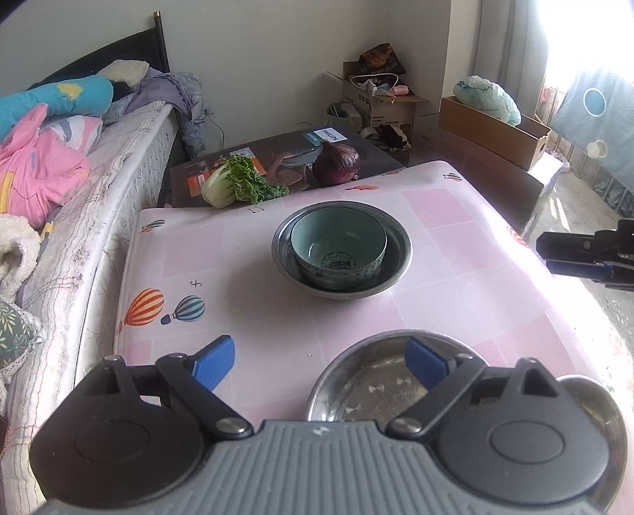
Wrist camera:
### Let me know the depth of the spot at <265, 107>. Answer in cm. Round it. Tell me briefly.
From the viewpoint of this photo, the spot at <265, 107> is 155 centimetres away.

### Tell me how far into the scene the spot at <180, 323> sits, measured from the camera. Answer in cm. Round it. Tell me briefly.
The range from the camera to the spot at <180, 323> is 34 centimetres.

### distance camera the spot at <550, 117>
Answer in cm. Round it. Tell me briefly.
The estimated depth of the spot at <550, 117> from the camera is 158 centimetres.

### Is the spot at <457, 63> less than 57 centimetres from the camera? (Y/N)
N

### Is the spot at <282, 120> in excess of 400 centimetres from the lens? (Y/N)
N

